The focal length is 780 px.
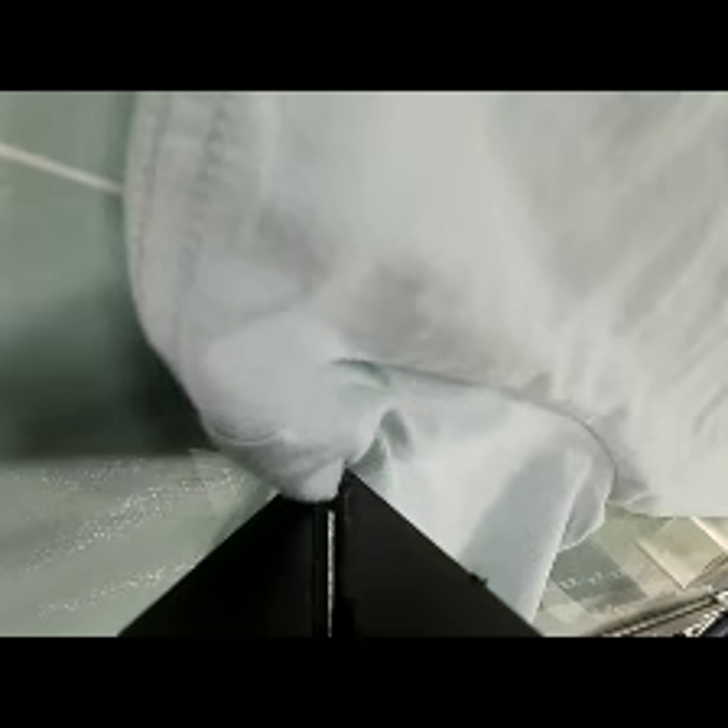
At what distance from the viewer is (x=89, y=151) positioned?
9.3 centimetres

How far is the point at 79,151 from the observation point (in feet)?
0.303

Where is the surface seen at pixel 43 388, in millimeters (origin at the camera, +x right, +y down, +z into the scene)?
(-42, 2, 111)

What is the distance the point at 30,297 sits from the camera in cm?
10.1

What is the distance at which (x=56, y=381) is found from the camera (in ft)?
0.364

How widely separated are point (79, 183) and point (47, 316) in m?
0.019

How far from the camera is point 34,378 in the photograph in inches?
4.28

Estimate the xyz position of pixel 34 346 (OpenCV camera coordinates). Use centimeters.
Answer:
(-4.1, -0.4, 10.5)

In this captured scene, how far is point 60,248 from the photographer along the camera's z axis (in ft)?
0.323

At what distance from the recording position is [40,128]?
8.8cm

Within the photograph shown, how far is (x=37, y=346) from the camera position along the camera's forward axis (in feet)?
0.347

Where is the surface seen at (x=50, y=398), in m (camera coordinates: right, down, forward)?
(-0.042, 0.003, 0.112)

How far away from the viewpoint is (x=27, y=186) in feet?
0.300
